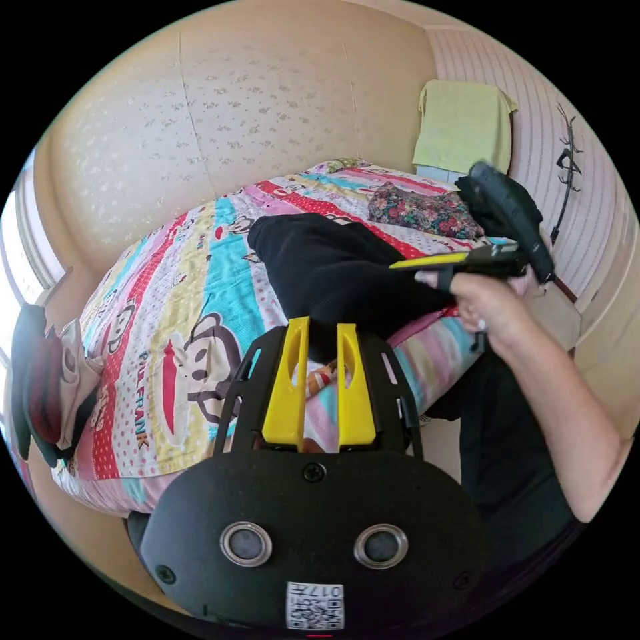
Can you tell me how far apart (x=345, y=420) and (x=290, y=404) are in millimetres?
23

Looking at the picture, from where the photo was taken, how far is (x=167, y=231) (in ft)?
2.695

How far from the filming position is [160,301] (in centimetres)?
35.6

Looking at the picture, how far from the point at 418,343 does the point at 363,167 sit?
149.5 cm

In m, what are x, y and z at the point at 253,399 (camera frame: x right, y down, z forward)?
(-0.029, 0.030, 0.073)

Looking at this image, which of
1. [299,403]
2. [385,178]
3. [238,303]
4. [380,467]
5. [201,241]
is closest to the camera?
[380,467]

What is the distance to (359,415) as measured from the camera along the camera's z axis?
0.069 m

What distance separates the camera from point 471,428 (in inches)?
9.21

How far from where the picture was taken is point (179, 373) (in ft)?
0.753

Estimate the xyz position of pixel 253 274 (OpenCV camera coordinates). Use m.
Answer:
(-0.141, -0.110, 0.367)

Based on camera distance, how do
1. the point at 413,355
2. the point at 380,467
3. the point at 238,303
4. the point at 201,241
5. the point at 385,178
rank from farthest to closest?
1. the point at 385,178
2. the point at 201,241
3. the point at 238,303
4. the point at 413,355
5. the point at 380,467

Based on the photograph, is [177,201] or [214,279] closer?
[214,279]

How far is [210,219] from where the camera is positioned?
2.389ft

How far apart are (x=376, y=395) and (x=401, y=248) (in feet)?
1.195

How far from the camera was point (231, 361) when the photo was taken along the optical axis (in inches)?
9.25

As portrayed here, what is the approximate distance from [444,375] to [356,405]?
205 mm

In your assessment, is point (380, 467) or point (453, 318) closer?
point (380, 467)

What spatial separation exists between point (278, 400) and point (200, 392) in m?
0.198

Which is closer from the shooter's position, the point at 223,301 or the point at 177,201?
the point at 223,301

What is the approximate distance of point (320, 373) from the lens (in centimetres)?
19.0

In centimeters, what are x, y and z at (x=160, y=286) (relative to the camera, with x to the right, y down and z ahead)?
(-44.4, -11.3, 39.8)

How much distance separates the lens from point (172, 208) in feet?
3.111

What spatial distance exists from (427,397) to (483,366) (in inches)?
5.79
